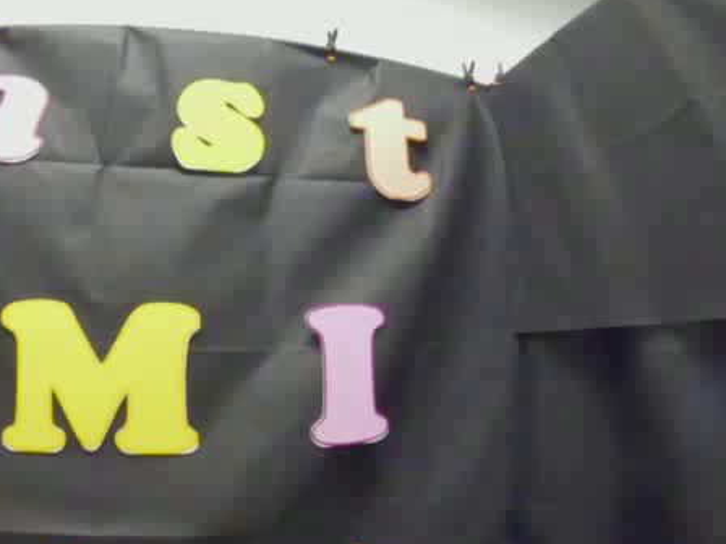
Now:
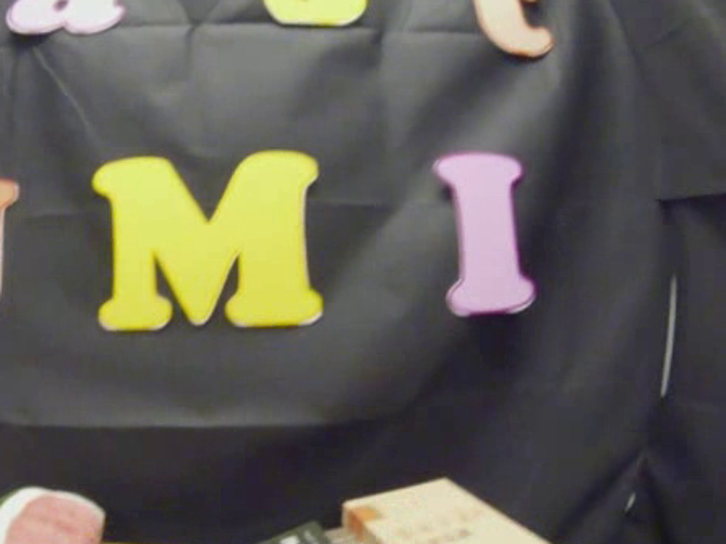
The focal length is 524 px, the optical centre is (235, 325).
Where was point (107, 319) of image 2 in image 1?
[9, 441]
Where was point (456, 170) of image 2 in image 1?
[324, 320]
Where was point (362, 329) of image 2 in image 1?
[234, 457]
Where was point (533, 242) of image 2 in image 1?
[392, 380]
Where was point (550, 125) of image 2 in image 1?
[419, 268]
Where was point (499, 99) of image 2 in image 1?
[375, 245]
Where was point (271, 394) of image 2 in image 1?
[151, 512]
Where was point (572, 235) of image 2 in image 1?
[430, 371]
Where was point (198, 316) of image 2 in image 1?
[90, 444]
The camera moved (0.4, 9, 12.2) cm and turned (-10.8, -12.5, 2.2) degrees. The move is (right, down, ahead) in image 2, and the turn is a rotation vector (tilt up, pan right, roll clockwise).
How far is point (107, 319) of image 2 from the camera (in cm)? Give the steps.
In image 1: (9, 441)
Lens distortion: too large to triangulate
Estimated depth ≈ 83.4 cm
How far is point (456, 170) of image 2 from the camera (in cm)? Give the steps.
In image 1: (324, 320)
Lens distortion: too large to triangulate
Estimated depth ≈ 80.7 cm
